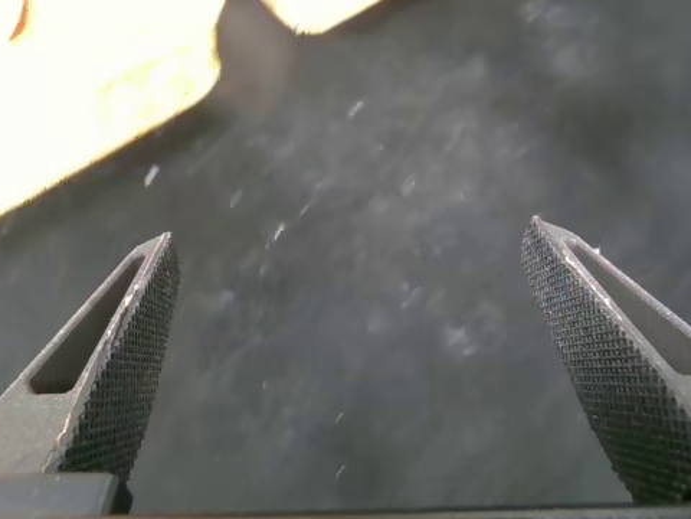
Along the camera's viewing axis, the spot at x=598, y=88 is 0.433 m out.
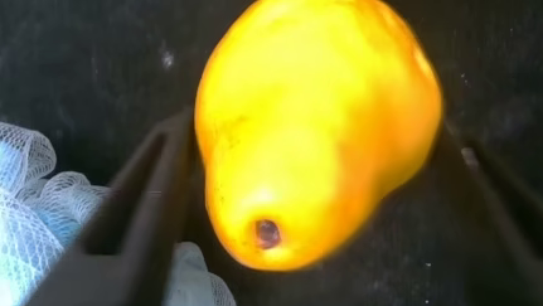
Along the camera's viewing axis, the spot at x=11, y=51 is 0.148 m out.
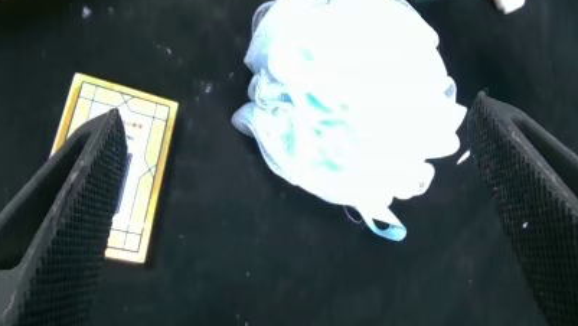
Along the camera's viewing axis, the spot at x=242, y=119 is 0.299 m out.
